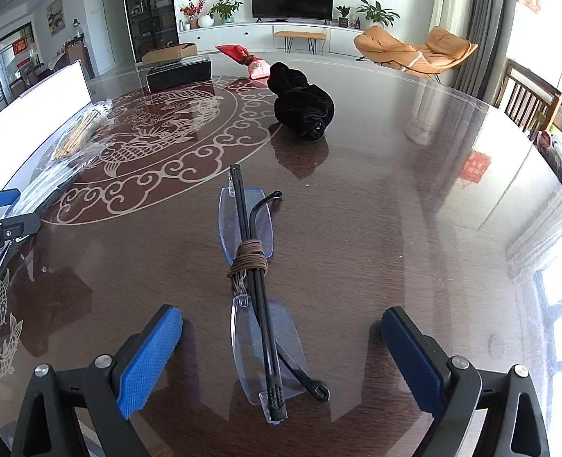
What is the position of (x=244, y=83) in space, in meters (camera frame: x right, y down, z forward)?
(-0.059, -0.234, 0.363)

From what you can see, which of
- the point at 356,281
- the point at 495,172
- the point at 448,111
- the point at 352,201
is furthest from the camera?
the point at 448,111

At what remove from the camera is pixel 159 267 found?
5.76 inches

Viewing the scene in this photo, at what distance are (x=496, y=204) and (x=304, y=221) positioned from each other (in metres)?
0.21

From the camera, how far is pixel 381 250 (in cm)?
15.4

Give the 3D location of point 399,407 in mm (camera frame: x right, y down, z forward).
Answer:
(60, 89, 95)

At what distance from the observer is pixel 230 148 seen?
232 millimetres

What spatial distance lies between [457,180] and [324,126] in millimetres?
145

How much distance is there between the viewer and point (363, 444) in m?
0.08

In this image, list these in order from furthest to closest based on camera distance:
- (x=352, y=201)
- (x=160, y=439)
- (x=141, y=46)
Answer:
1. (x=141, y=46)
2. (x=352, y=201)
3. (x=160, y=439)

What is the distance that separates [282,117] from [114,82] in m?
0.52

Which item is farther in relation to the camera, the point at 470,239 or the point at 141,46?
the point at 141,46

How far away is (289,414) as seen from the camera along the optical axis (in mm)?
96

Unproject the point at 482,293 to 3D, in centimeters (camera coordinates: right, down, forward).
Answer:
(14.0, 4.3, 13.2)

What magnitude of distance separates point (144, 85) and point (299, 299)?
49.9 cm

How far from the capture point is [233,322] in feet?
0.41

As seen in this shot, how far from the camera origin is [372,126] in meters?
0.27

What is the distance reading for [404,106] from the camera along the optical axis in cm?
32.0

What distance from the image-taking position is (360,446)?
3.29 inches

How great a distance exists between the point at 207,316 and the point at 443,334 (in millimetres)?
135

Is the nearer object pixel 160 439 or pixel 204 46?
pixel 160 439

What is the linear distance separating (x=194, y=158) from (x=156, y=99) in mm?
210

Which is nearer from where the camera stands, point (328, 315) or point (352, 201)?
point (328, 315)
